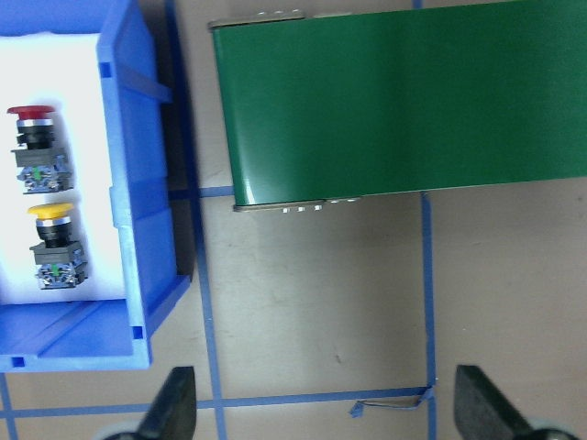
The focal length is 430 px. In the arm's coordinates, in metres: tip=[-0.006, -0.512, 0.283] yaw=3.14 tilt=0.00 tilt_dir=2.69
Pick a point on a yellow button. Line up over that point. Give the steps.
Yellow button: pixel (51, 211)
Going straight down, the gripper lands at: (308, 244)
Offset right in the image ≈ -0.232 m
Offset up in the image ≈ 0.047 m
Image right, in the arm's axes = (cos(yaw), sin(yaw)) = (cos(3.14), sin(3.14)) = (-1.000, 0.002)
Image up, in the arm's axes = (-sin(yaw), cos(yaw)) = (-0.002, -1.000)
Move = offset right × image right + offset up × image up = -0.232 × (-1.000, 0.002) + 0.047 × (-0.002, -1.000) = (0.232, -0.047) m
Goal = tip + move = (-0.006, -0.512) + (0.232, -0.047) = (0.226, -0.559) m
Length of the move = √(0.232² + (-0.047)²) = 0.237 m
Lined up before the move (within 0.02 m)? 0.237 ≥ 0.02, so no
